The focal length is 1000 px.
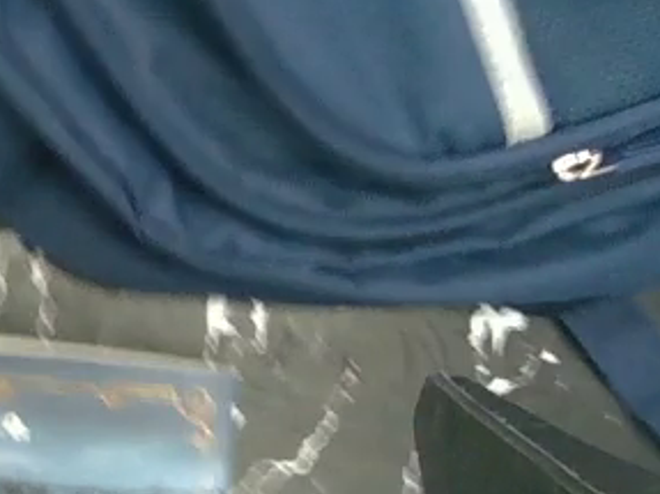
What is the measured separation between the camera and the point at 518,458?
112 millimetres

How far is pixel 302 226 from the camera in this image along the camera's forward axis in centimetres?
25.0

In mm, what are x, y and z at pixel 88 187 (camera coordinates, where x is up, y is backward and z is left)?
(15, -239, 59)

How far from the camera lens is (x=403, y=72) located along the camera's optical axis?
231 millimetres

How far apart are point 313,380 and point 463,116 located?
0.374 feet

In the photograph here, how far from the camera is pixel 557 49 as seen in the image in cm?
23.9

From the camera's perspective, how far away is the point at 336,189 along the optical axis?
0.249 metres

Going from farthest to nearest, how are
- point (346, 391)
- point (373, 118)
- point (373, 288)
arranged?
1. point (346, 391)
2. point (373, 288)
3. point (373, 118)

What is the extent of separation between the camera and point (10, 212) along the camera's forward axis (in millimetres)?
267

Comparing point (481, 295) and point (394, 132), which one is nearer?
point (394, 132)

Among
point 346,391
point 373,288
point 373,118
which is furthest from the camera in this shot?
point 346,391

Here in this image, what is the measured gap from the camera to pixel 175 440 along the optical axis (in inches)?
11.40

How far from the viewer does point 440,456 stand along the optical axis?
5.49 inches

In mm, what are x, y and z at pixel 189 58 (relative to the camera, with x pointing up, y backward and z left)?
(44, -232, 33)

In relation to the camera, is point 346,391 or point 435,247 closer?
point 435,247

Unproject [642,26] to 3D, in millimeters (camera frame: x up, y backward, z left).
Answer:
(50, -245, -70)

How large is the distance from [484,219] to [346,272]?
37 mm

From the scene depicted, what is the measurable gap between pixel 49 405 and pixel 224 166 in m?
0.092

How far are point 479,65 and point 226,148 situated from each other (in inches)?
2.38

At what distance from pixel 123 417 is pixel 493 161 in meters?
0.127

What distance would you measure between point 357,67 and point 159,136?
0.049 m

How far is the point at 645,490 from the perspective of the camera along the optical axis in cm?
10.1

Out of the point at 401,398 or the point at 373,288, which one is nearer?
the point at 373,288
